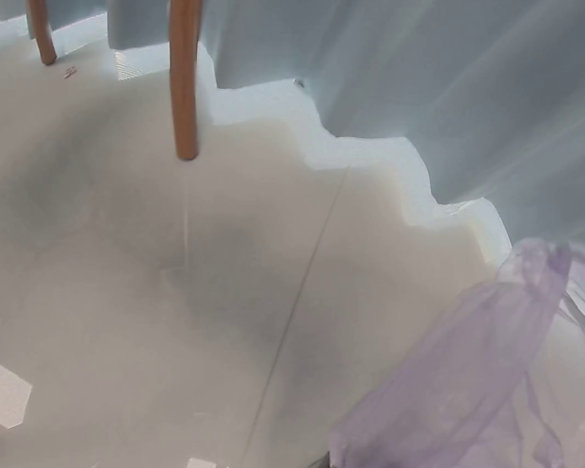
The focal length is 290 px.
### how far the surface at column 509, row 141 from the surface at column 327, row 219
I need it in mm.
Straight line: 264 mm.

### how far the surface at column 229, row 243 from the surface at column 145, row 138
I need it in mm.
Straight line: 191 mm.

### how far the surface at column 351, row 345 from the surface at column 277, row 353
I need it in mm.
Straight line: 91 mm.

